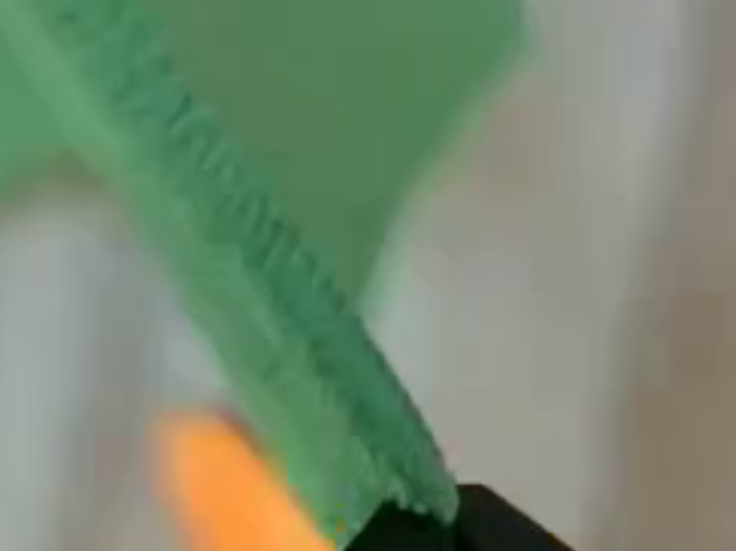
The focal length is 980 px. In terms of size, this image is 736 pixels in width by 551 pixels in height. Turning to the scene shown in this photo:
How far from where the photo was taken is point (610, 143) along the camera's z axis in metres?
0.279

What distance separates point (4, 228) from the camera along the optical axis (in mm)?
301

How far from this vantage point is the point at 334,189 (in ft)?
0.916

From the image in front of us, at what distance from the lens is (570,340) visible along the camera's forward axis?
10.86 inches

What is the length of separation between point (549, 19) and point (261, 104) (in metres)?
0.084

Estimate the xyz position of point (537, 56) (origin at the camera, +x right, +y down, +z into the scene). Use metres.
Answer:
(0.047, -0.061, 0.284)

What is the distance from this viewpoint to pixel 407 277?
0.284m

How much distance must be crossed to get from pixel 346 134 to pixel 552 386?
0.092 metres

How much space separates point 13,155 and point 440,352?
142mm

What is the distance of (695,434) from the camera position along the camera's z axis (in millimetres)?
269

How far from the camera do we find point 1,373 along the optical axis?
297 mm

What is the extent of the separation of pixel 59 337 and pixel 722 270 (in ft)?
0.636

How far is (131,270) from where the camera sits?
0.966ft

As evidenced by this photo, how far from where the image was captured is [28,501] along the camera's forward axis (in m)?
0.293

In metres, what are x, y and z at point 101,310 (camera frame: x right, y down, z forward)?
(-0.081, 0.011, 0.295)

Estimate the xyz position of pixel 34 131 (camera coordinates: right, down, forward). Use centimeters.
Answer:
(-10.0, -4.3, 29.6)

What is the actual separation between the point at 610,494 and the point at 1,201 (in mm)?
201

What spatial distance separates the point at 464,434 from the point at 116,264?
0.115 metres
